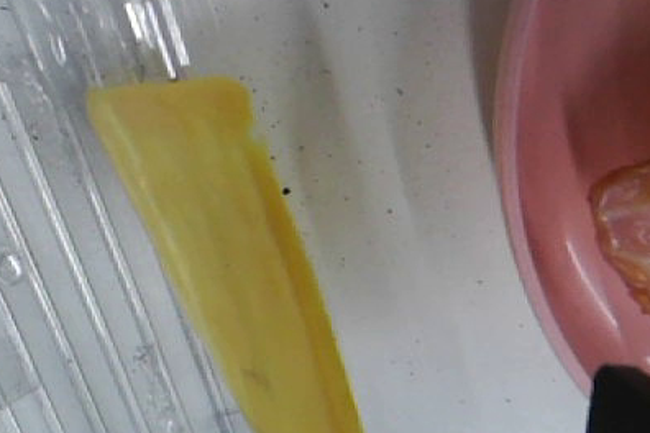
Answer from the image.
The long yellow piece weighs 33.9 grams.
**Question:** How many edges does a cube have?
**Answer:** Twelve

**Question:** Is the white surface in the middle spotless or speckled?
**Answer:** It is speckled with small dark spots.

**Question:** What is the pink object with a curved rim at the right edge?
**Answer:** A plate or shallow bowl

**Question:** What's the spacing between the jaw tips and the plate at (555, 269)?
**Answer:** Approx. 0.095 m.

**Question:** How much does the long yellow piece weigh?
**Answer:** It weighs 33.9 grams.

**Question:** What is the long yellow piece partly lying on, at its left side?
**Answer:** Clear ridged plastic

